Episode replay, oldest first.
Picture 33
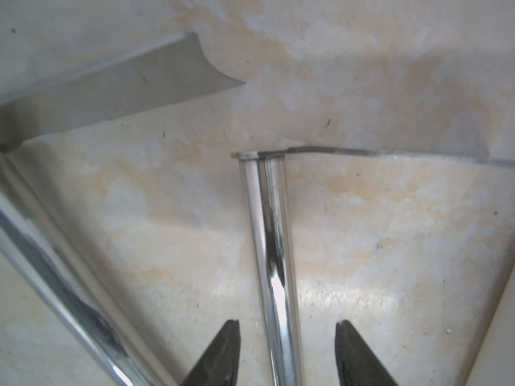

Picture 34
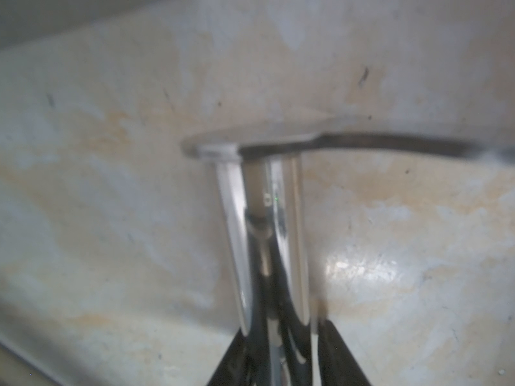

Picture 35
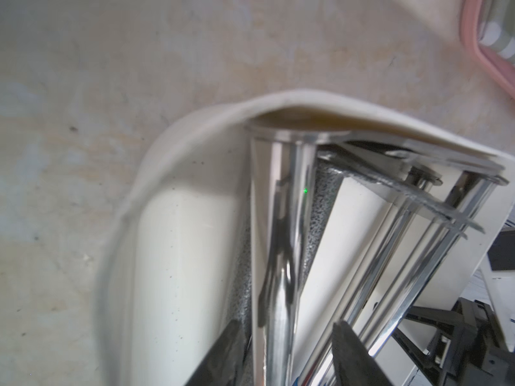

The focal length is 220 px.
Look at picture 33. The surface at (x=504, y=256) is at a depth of 4.8 inches.
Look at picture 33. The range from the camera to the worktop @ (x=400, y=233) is 4.9 inches.
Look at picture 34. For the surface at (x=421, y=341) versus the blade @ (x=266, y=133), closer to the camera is the blade @ (x=266, y=133).
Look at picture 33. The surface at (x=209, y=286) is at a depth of 5.5 inches.
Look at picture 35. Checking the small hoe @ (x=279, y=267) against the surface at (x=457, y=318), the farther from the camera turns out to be the surface at (x=457, y=318).
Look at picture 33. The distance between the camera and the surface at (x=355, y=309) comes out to 5.4 inches.
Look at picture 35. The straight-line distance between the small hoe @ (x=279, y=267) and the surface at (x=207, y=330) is 5.0 inches.
